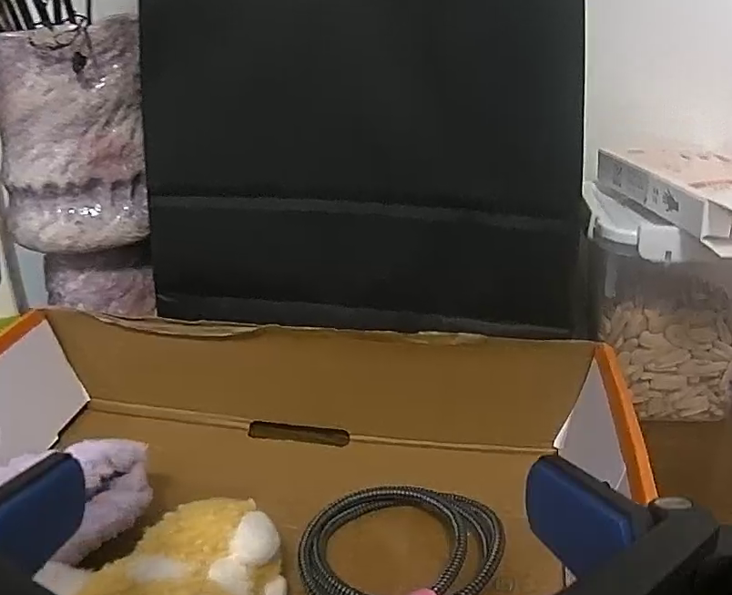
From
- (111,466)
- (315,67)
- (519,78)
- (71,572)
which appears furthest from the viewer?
(315,67)

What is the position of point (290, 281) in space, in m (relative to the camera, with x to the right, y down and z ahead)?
(-0.044, -0.010, 0.399)

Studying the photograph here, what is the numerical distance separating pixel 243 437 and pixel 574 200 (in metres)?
0.225

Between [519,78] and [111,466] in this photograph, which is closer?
[111,466]

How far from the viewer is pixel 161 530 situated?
238mm

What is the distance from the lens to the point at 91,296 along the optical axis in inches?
17.09

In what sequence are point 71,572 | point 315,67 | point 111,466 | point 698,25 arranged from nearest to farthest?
point 71,572 → point 111,466 → point 315,67 → point 698,25

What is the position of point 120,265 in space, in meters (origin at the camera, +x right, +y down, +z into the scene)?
(-0.164, -0.022, 0.433)

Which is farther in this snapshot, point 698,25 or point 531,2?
point 698,25

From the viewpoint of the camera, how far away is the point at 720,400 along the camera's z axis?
0.374m

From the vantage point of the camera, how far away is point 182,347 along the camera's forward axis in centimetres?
37.6

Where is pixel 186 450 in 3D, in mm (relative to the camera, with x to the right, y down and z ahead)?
(-102, 88, 370)

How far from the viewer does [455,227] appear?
0.362 m

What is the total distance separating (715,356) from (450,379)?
0.164 meters

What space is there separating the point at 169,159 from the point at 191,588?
26.4 centimetres

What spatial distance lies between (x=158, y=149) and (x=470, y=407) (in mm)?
235

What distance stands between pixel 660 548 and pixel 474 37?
29.1 cm

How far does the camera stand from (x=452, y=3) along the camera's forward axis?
31.6 centimetres

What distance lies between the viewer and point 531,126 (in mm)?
327

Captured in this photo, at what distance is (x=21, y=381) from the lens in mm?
352

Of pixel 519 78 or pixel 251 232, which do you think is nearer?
pixel 519 78

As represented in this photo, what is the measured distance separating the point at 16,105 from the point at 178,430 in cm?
22.7

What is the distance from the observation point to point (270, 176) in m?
0.380
